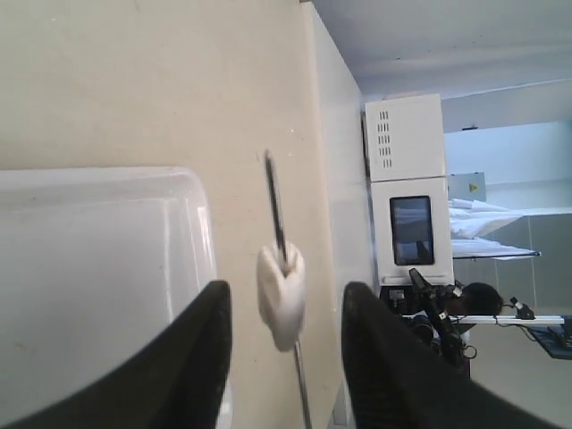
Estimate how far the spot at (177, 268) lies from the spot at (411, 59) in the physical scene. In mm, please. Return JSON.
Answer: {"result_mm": 1455}
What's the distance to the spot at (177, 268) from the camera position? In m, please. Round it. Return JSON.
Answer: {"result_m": 0.28}
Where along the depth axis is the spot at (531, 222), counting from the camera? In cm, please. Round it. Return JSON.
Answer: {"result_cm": 476}
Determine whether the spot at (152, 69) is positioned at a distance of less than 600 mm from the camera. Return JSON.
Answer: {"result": true}
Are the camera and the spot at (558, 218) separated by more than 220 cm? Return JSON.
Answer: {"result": true}
